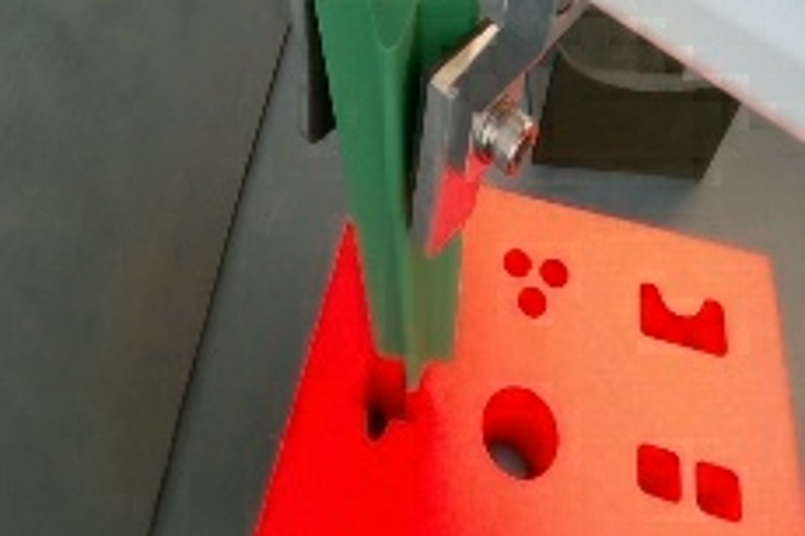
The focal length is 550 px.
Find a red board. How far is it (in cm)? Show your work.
Position in the image: (596, 499)
Edge pixels: (281, 453), (792, 453)
Size in the image = 792 − 281 = 511 px
Actual size ≈ 23.4 cm
Depth = focal length × actual size / size in the image = 550 × 23.4 / 511 = 25.2 cm
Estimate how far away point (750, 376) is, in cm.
26.5
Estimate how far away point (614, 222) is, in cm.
31.0
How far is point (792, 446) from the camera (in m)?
0.249
